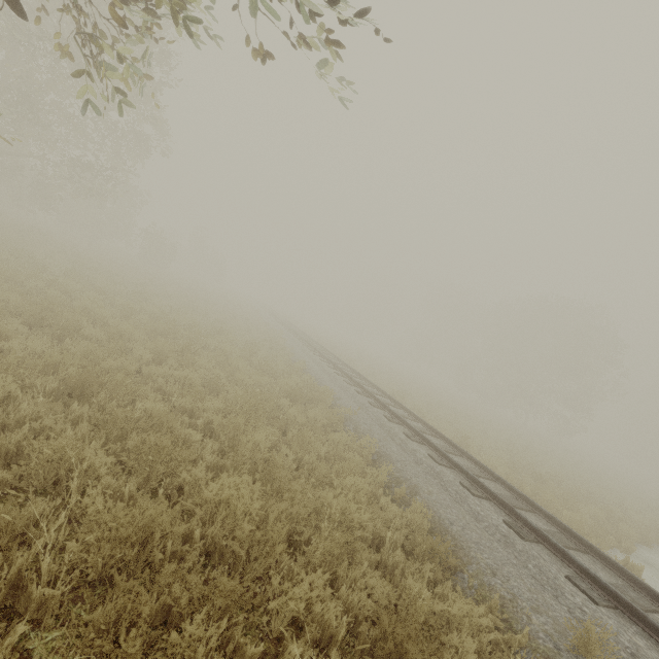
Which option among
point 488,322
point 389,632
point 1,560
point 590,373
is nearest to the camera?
point 1,560

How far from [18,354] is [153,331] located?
4247mm

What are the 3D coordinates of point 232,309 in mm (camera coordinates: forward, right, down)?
(24969, -7374, -1522)

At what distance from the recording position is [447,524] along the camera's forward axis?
18.7 feet

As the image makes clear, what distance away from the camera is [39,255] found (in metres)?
13.2

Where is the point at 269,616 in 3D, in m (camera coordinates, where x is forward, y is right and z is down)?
(3.23, -0.59, 2.81)

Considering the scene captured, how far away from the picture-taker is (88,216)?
2689cm

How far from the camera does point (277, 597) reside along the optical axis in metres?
3.38

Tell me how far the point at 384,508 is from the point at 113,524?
4.11m

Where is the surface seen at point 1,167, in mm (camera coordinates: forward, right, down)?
(17672, -17589, -8698)

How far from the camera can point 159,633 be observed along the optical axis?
251 centimetres

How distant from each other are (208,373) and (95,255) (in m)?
16.9

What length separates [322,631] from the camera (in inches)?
125

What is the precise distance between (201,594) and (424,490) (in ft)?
16.2

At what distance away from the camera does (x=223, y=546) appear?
3.50 m

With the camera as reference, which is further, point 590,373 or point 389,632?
point 590,373

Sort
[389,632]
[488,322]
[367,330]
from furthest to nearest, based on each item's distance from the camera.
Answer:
[367,330]
[488,322]
[389,632]

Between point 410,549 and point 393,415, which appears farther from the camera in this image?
point 393,415

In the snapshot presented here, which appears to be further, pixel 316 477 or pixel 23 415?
pixel 316 477
